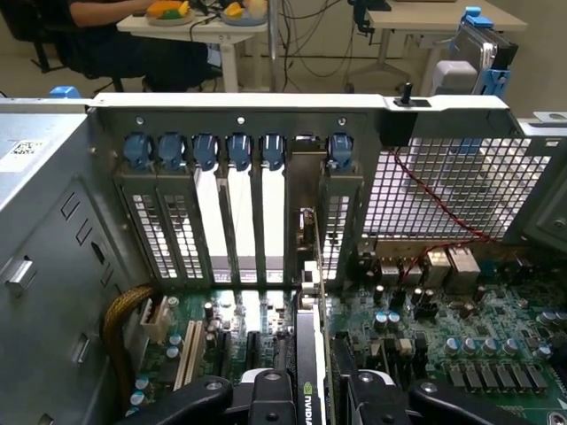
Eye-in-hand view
In terms of distance to the camera, between the person at x=107, y=36 and the blue clips at x=272, y=149 the larger belongs to the person.
The camera is separated from the motherboard at x=461, y=340 by 24.6 cm.
The direct distance between the motherboard at x=461, y=340 and the blue clips at x=272, y=149 works out to 19.0 cm.
